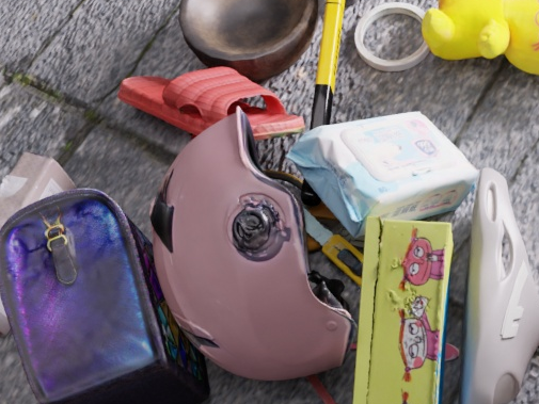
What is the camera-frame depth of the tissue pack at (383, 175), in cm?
99.3
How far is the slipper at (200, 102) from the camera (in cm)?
106.7
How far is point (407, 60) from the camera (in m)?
1.147
